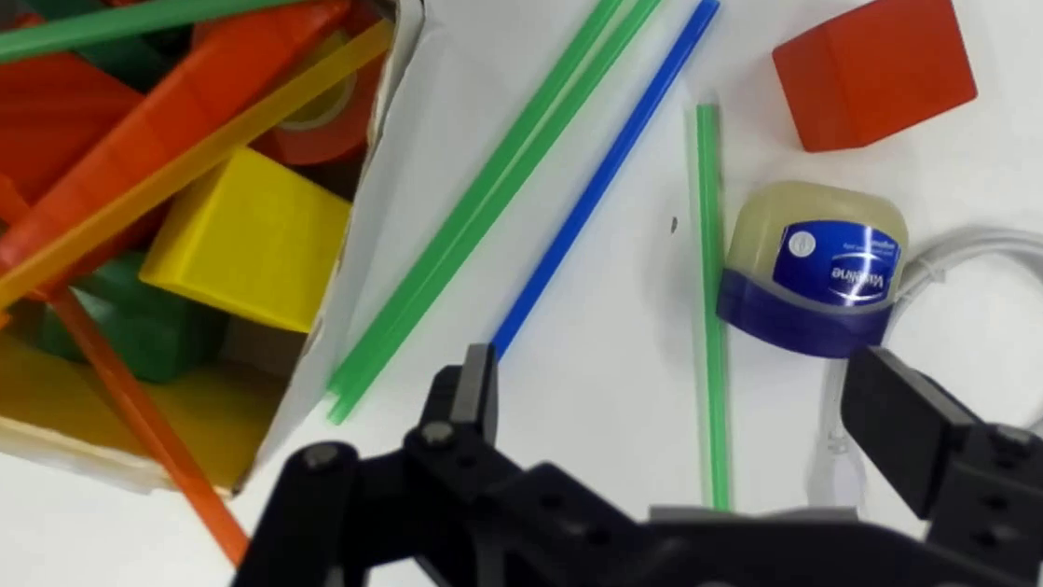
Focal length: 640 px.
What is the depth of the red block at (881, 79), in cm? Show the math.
True span ≈ 4.9 cm
Endpoints: (851, 10), (903, 130)
Apparent span = √((903 - 851)² + (130 - 10)²) = 131 px
Distance from the camera = focal length · true span / apparent span = 640 · 4.9 / 131 = 23.9 cm
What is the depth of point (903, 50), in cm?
23.9
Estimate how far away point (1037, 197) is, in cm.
30.2
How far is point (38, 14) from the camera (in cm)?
20.7
